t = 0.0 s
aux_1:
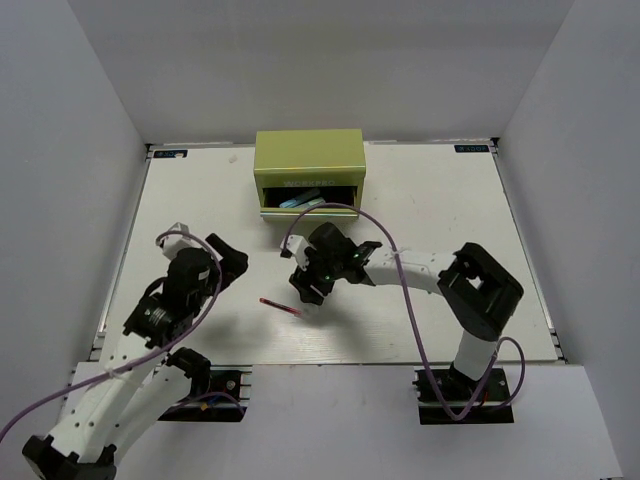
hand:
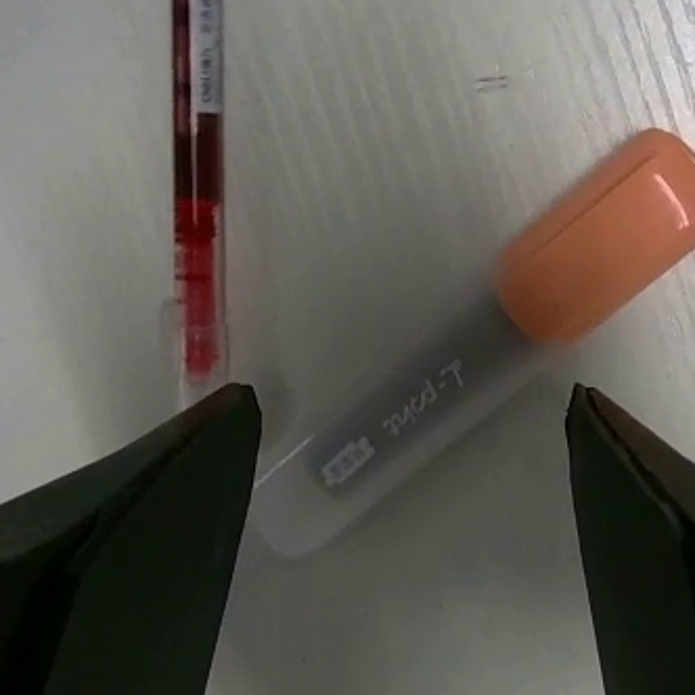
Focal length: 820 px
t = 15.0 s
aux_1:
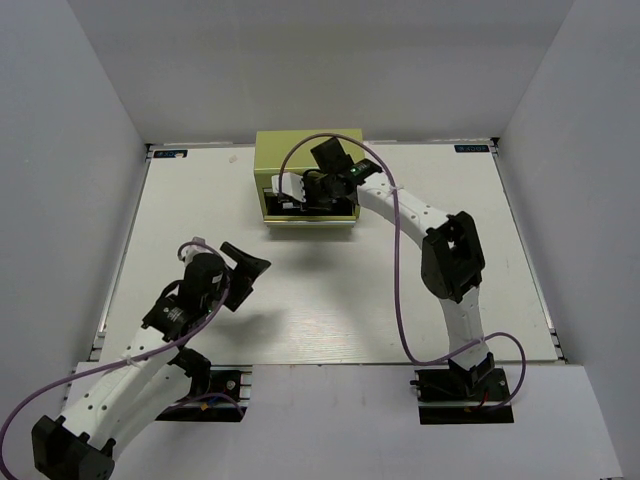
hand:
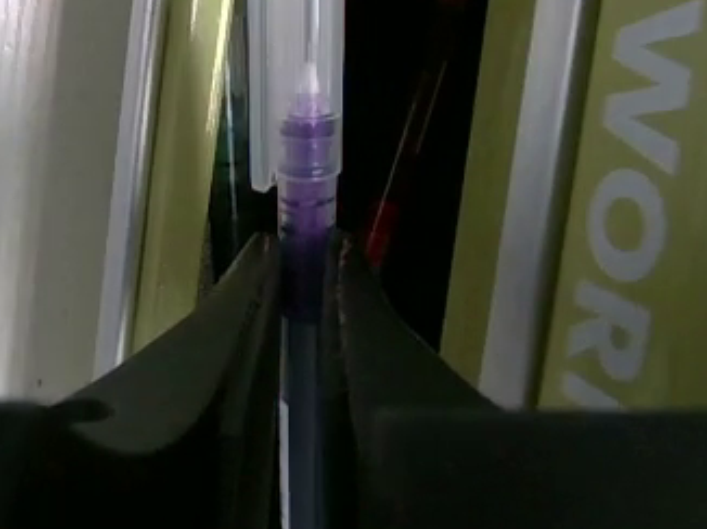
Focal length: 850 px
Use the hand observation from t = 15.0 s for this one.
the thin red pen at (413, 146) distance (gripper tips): 12 cm.
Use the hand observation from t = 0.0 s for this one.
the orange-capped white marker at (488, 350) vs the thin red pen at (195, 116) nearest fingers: The orange-capped white marker.
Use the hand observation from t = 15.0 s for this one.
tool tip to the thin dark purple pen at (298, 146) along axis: 1 cm.
